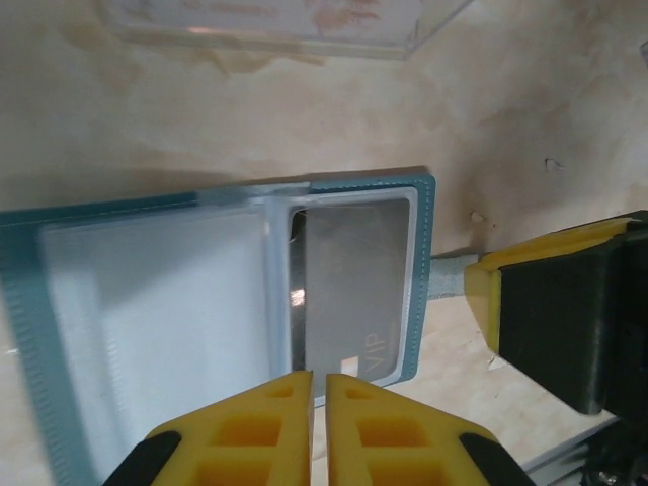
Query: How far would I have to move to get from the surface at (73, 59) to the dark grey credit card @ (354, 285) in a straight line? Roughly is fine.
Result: about 12 centimeters
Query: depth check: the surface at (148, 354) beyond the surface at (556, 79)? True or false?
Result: false
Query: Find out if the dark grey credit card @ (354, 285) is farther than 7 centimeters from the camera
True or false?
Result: true
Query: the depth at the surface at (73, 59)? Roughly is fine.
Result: about 11 centimeters
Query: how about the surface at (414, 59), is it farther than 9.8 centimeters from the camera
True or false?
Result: true
